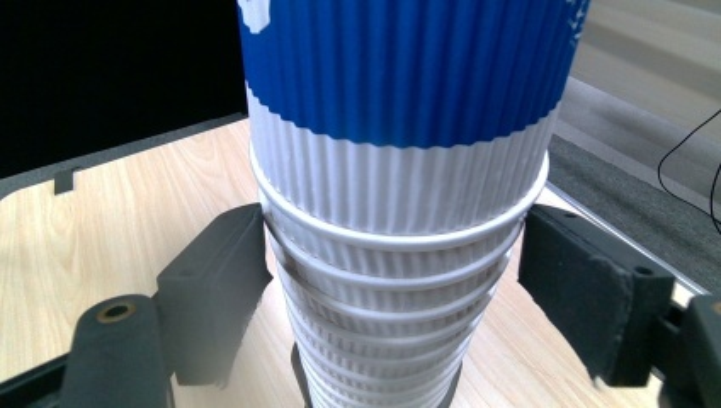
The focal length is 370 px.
* **the nested rims at (391, 255) camera depth:** 7 cm
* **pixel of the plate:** Plate not visible
